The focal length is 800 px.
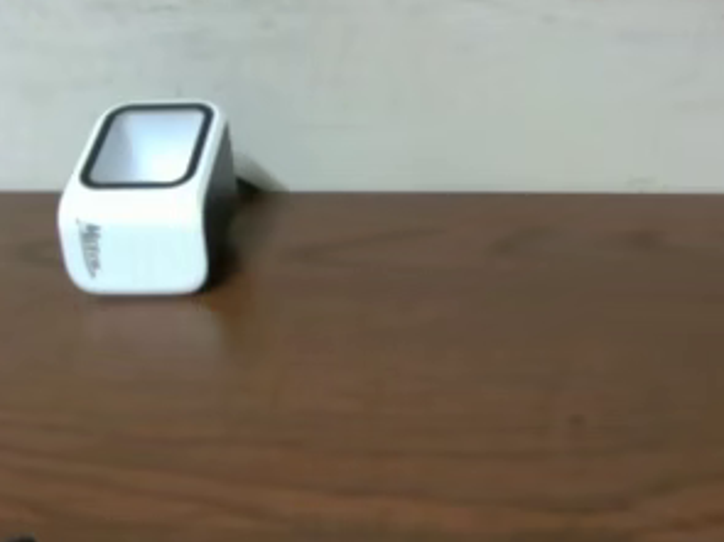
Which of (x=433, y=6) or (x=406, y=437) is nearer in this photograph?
(x=406, y=437)

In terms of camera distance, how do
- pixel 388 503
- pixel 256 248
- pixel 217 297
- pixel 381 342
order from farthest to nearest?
pixel 256 248, pixel 217 297, pixel 381 342, pixel 388 503

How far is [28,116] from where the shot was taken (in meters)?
0.642

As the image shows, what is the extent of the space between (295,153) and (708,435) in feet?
1.262

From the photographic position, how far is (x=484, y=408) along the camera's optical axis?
1.223ft

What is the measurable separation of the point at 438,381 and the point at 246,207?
10.44 inches

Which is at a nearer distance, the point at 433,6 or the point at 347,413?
the point at 347,413

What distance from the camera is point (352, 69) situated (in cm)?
58.4

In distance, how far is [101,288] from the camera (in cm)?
49.5

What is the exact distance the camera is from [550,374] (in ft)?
1.283

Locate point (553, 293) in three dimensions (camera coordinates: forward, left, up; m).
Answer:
(0.459, -0.113, -0.013)

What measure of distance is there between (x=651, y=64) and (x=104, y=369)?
16.04 inches

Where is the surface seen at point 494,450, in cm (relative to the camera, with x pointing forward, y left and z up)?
(34.6, -5.9, -8.0)

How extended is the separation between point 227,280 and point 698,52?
13.96 inches

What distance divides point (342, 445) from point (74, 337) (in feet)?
0.623

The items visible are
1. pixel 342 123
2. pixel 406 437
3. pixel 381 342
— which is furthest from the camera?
pixel 342 123

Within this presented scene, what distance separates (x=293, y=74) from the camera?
0.593 meters

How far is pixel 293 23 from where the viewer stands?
1.891 ft

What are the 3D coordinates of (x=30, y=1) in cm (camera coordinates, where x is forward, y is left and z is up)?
(59.9, 23.3, 19.0)

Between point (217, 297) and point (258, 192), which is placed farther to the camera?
point (258, 192)

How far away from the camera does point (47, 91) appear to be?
0.631 m

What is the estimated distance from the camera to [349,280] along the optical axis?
49.6cm

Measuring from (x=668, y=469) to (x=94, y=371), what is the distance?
0.962ft
